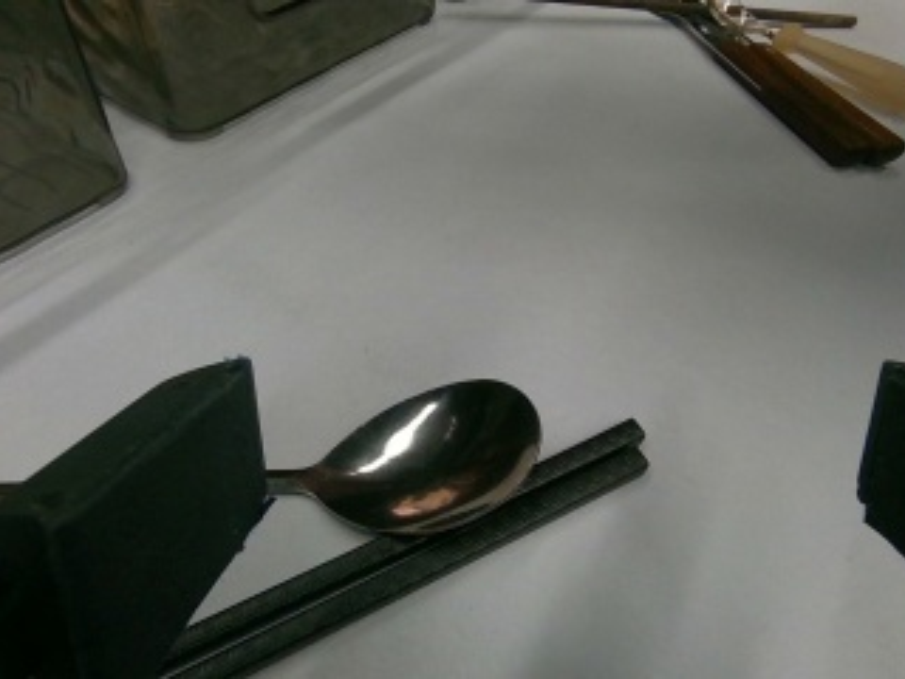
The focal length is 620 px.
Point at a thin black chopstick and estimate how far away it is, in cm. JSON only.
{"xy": [340, 589], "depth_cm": 12.5}
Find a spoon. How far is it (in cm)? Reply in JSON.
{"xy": [436, 459], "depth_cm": 13.6}
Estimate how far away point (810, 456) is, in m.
0.166
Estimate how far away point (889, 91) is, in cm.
29.3
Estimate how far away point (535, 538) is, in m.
0.140
